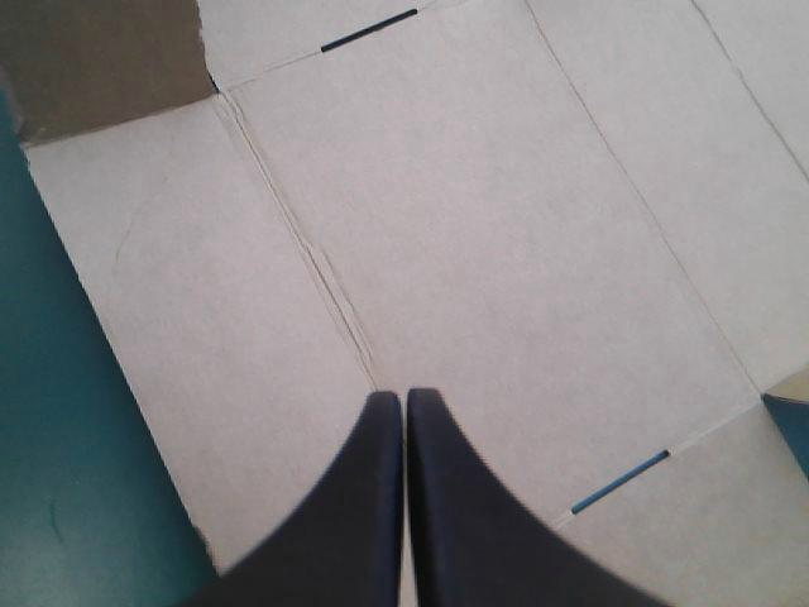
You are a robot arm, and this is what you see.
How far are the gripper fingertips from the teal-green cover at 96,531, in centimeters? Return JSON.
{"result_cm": 23.6}
